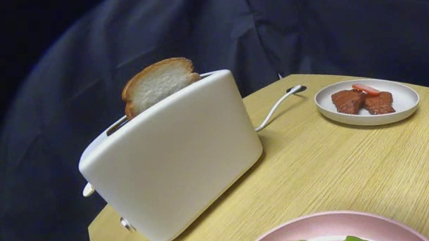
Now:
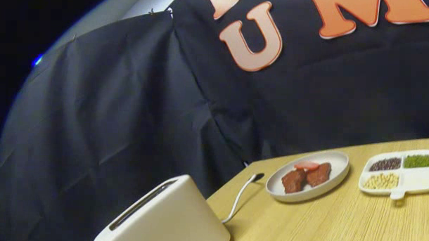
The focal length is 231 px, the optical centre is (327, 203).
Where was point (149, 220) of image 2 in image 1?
[162, 123]
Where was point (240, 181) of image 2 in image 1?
[276, 91]
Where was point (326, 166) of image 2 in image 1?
[388, 96]
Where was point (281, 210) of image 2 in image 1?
[331, 130]
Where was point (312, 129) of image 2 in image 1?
[370, 57]
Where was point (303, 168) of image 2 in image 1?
[362, 90]
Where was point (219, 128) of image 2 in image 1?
[260, 39]
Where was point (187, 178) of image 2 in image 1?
[226, 72]
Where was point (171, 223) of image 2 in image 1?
[192, 128]
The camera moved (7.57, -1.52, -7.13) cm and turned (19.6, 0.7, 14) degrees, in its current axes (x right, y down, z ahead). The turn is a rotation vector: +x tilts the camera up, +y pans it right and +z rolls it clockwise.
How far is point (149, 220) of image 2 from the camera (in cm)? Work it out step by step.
In image 1: (162, 123)
Lens distortion: too large to triangulate
Estimated depth ≈ 25.4 cm
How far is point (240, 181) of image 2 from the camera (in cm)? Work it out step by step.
In image 1: (276, 91)
Lens distortion: too large to triangulate
Estimated depth ≈ 68.7 cm
